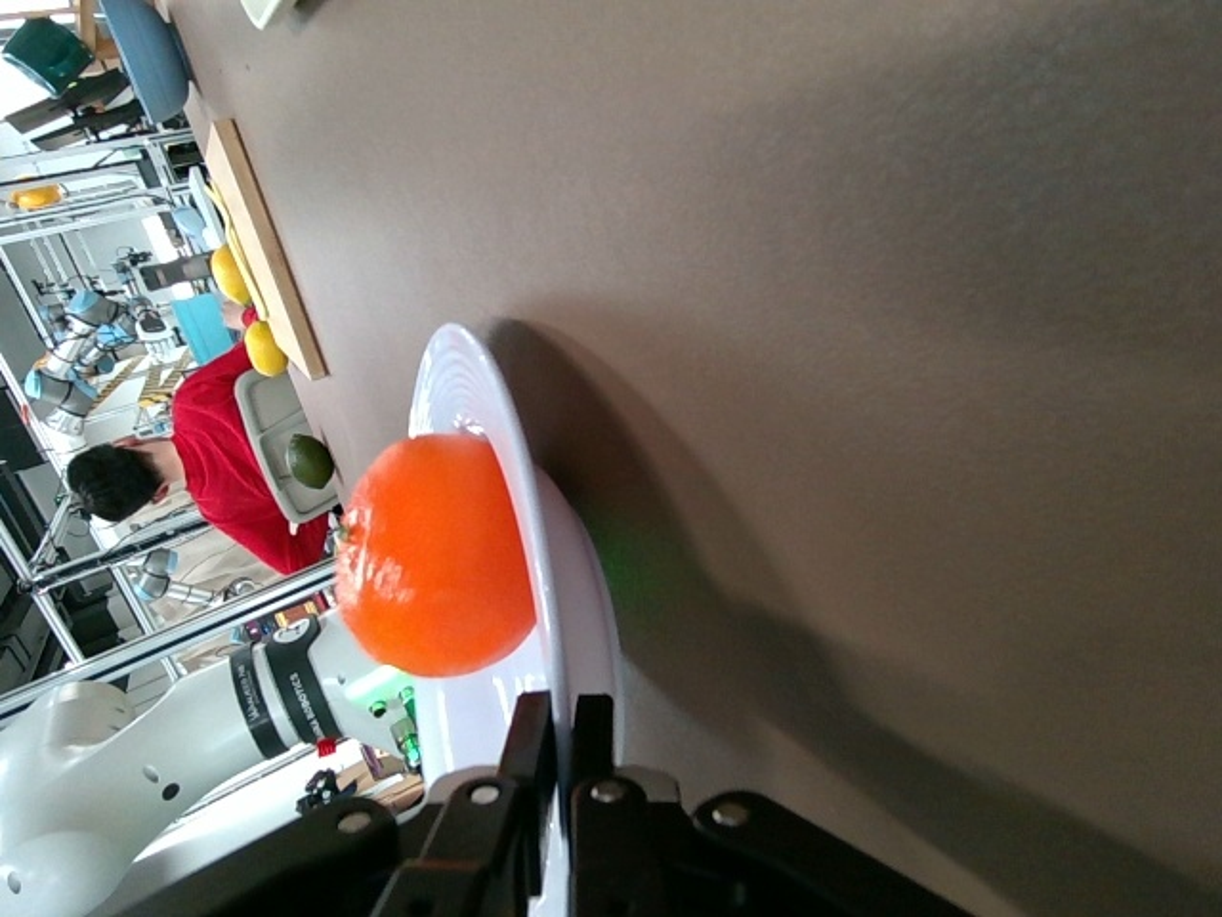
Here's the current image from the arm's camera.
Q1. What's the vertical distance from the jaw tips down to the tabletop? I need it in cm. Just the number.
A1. 4.2

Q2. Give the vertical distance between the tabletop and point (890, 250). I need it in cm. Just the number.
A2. 0.0

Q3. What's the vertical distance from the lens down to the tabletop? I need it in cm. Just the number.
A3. 7.7

